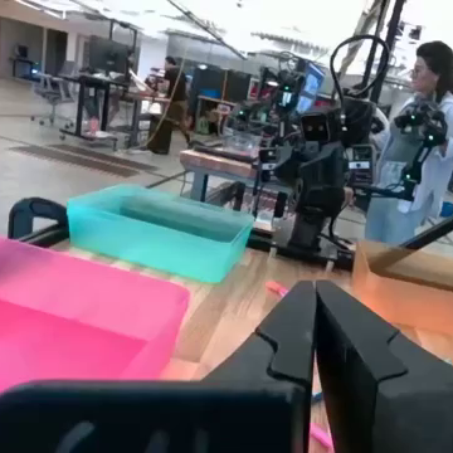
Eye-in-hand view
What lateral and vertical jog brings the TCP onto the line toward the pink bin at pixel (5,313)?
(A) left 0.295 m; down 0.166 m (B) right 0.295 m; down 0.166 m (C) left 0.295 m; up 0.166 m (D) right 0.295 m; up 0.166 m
(A) left 0.295 m; down 0.166 m

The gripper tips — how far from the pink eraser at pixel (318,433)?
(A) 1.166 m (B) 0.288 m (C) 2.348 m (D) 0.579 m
(B) 0.288 m

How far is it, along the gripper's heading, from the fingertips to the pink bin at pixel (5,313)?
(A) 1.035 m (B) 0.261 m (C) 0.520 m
(B) 0.261 m

